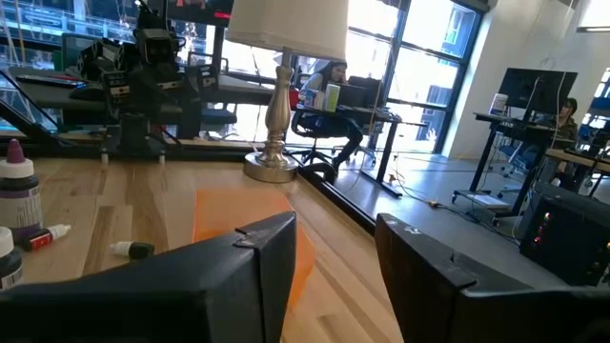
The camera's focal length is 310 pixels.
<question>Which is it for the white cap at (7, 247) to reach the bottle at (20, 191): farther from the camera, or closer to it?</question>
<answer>Farther</answer>
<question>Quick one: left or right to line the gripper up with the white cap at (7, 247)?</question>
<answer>Left</answer>
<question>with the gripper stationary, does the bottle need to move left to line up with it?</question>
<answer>No</answer>
